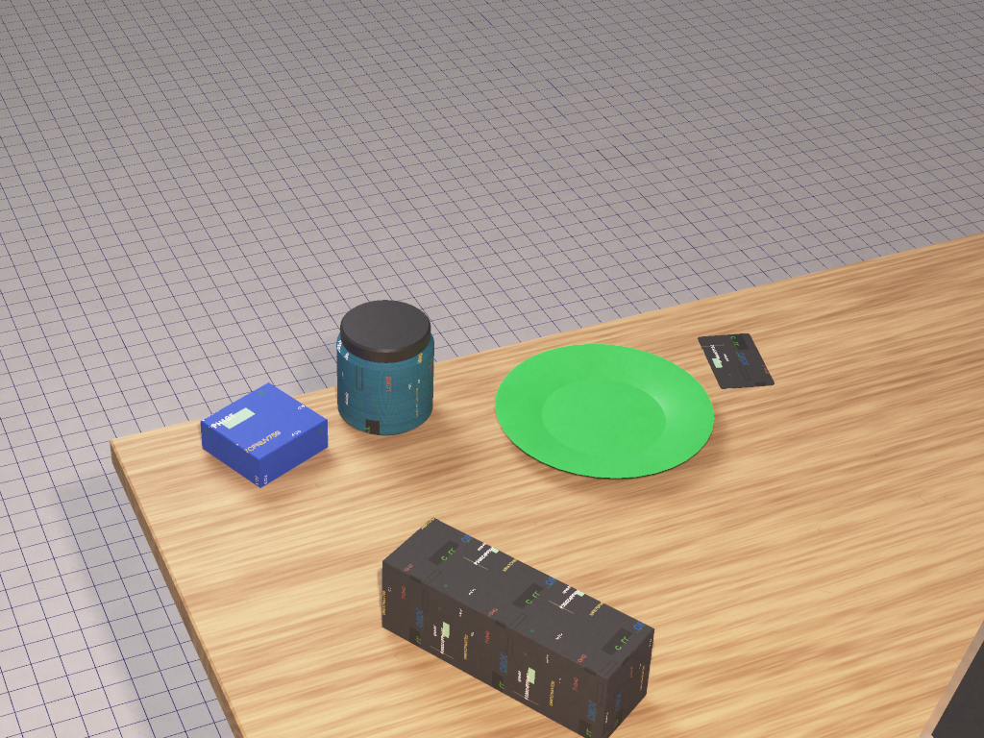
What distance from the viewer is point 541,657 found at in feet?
4.36

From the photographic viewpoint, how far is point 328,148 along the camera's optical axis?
151.55 inches

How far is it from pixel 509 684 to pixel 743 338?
0.54 meters

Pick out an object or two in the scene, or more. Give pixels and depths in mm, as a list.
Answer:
- jar (385, 367): 1579 mm
- plate (604, 410): 1664 mm

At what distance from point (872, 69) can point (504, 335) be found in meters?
1.44

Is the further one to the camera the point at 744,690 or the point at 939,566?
the point at 939,566

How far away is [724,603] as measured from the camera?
4.817ft

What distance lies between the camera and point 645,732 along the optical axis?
4.436ft

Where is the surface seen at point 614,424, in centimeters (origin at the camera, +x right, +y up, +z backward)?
(11.3, -5.1, -164.8)

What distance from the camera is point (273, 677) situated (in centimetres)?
138.3

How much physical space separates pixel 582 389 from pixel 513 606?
37.9 centimetres

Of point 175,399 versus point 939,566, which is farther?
point 175,399

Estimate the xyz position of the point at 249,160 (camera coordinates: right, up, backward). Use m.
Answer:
(-0.514, 0.440, -3.794)

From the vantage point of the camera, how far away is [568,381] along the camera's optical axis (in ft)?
5.57

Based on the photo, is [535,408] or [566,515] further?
[535,408]

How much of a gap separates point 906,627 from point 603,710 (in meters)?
0.29

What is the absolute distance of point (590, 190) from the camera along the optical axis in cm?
374.8

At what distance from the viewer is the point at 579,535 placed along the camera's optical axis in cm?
152.9
